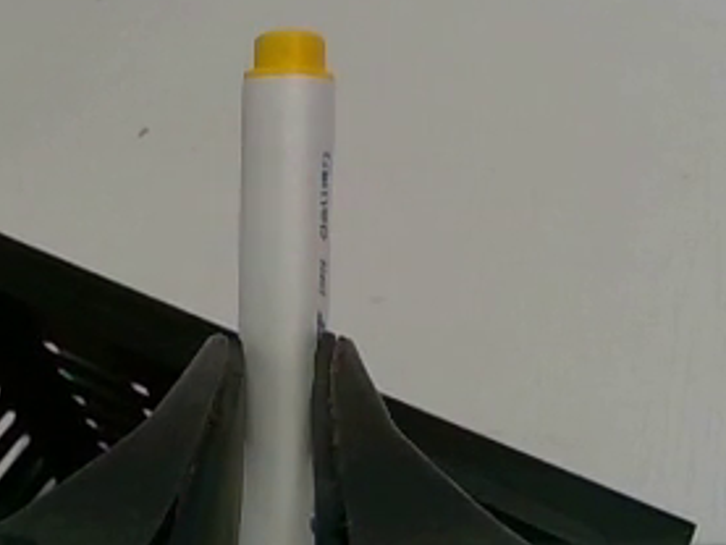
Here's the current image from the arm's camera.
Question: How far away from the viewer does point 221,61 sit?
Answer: approx. 51.7 cm

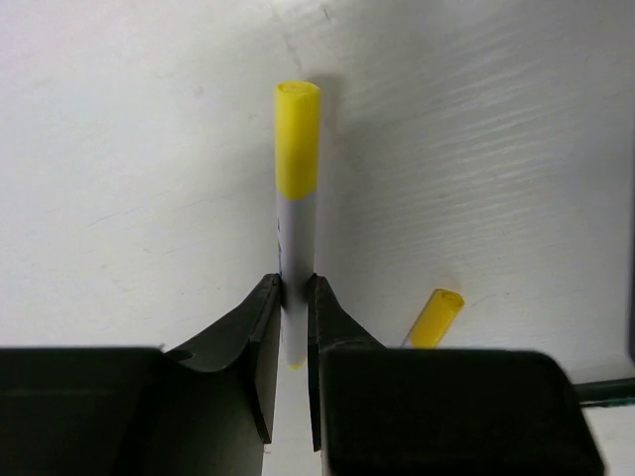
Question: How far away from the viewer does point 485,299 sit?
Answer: approx. 16.5 cm

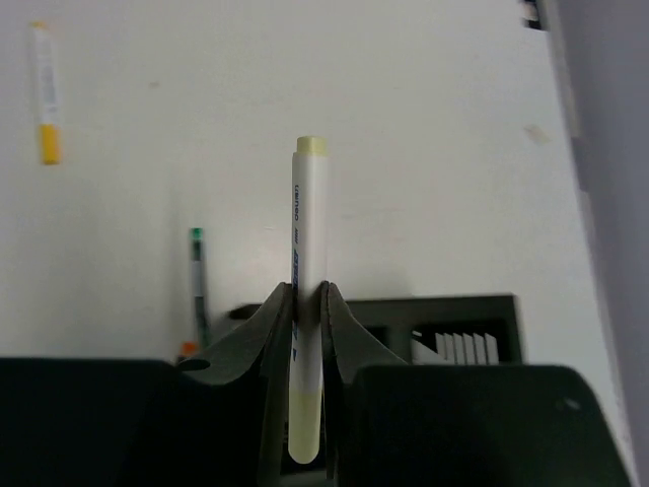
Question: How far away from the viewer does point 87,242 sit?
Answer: approx. 31.8 cm

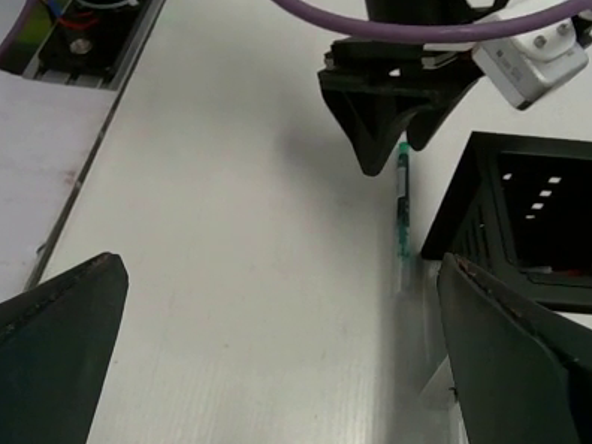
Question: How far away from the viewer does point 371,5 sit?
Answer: approx. 33.5 cm

